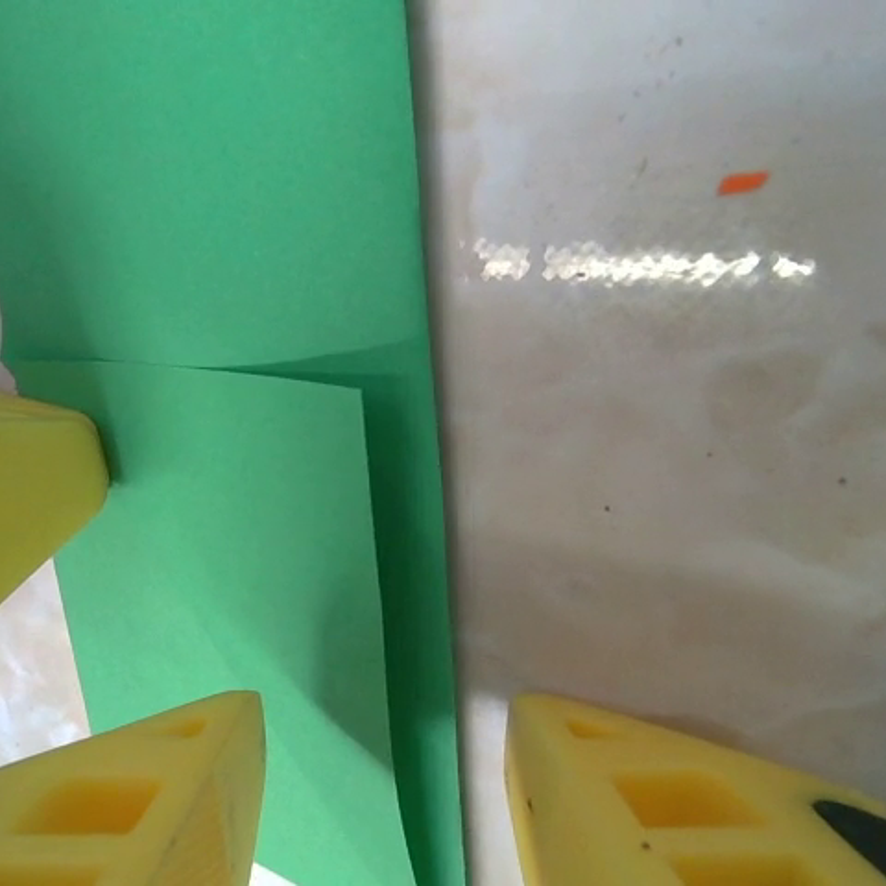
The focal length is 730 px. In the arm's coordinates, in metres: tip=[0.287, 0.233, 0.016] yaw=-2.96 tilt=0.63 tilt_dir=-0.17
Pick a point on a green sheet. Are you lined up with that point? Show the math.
Green sheet: pixel (196, 167)
Where the gripper would land if lowered straight down: (420, 696)
Gap right in the image ~ -0.034 m
Gap up in the image ~ 0.070 m
Image right, in the arm's axes = (cos(yaw), sin(yaw)) = (cos(-2.96), sin(-2.96)) = (-0.984, -0.181)
Image up, in the arm's axes = (-sin(yaw), cos(yaw)) = (0.181, -0.984)
Move = gap right * image right + gap up * image up = -0.034 * (-0.984, -0.181) + 0.070 * (0.181, -0.984) = (0.046, -0.063) m
Target = tip + move = (0.287, 0.233) + (0.046, -0.063) = (0.333, 0.170) m
Distance to move = sqrt(0.046**2 + (-0.063)**2) = 0.078 m
Lined up (within 0.02 m)? 0.078 >= 0.02, so no
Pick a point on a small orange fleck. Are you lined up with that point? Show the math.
Small orange fleck: pixel (739, 183)
Where the gripper would land if lowered straight down: (420, 696)
Gap right in the image ~ 0.033 m
Gap up in the image ~ 0.064 m
Image right, in the arm's axes = (cos(yaw), sin(yaw)) = (cos(-2.96), sin(-2.96)) = (-0.984, -0.181)
Image up, in the arm's axes = (-sin(yaw), cos(yaw)) = (0.181, -0.984)
Move = gap right * image right + gap up * image up = 0.033 * (-0.984, -0.181) + 0.064 * (0.181, -0.984) = (-0.021, -0.069) m
Target = tip + move = (0.287, 0.233) + (-0.021, -0.069) = (0.266, 0.164) m
Distance to move = sqrt((-0.021)**2 + (-0.069)**2) = 0.072 m
Lined up (within 0.02 m)? 0.072 >= 0.02, so no
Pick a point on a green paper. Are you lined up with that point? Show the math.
Green paper: pixel (222, 567)
Where the gripper would land if lowered straight down: (420, 696)
Gap right in the image ~ -0.036 m
Gap up in the image ~ 0.011 m
Image right, in the arm's axes = (cos(yaw), sin(yaw)) = (cos(-2.96), sin(-2.96)) = (-0.984, -0.181)
Image up, in the arm's axes = (-sin(yaw), cos(yaw)) = (0.181, -0.984)
Move = gap right * image right + gap up * image up = -0.036 * (-0.984, -0.181) + 0.011 * (0.181, -0.984) = (0.037, -0.004) m
Target = tip + move = (0.287, 0.233) + (0.037, -0.004) = (0.324, 0.229) m
Distance to move = sqrt(0.037**2 + (-0.004)**2) = 0.037 m
Lined up (within 0.02 m)? 0.037 >= 0.02, so no
